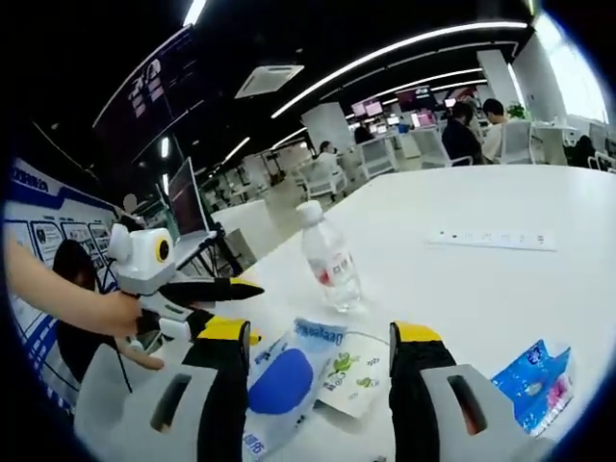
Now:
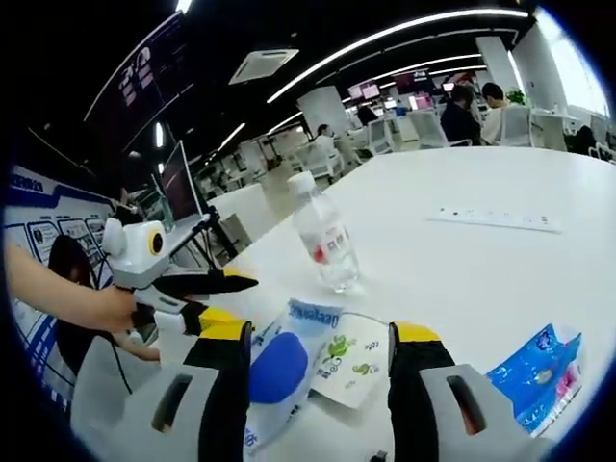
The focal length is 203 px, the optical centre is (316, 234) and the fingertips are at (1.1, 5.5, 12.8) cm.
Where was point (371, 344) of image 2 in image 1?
[372, 360]
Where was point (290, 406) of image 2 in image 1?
[296, 416]
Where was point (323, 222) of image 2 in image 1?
[330, 248]
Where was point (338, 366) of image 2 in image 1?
[342, 379]
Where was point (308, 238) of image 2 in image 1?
[315, 262]
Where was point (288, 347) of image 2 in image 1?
[294, 363]
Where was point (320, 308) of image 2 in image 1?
[326, 327]
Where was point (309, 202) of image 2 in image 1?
[316, 228]
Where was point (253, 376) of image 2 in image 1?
[260, 389]
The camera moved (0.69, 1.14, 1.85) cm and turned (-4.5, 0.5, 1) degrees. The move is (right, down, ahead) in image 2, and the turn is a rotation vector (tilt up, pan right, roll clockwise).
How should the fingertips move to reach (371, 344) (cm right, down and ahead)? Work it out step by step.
Same point in image 1: (372, 360)
Lens distortion: too large to triangulate
Depth ~ 14.3 cm
Right of the camera ~ 4.4 cm
Down from the camera ~ 8.9 cm
From the fingertips = (right, down, depth) - fingertips = (4.4, 8.9, 14.3) - (1.1, 5.5, 12.8) = (3.3, 3.4, 1.5) cm
Between the fingers? no
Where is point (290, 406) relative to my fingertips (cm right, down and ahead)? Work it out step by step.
Same point in image 1: (296, 416)
Lens distortion: too large to triangulate
Depth ~ 15.4 cm
Right of the camera ~ -2.8 cm
Down from the camera ~ 18.0 cm
From the fingertips = (right, down, depth) - fingertips = (-2.8, 18.0, 15.4) - (1.1, 5.5, 12.8) = (-3.9, 12.5, 2.6) cm
Between the fingers? no
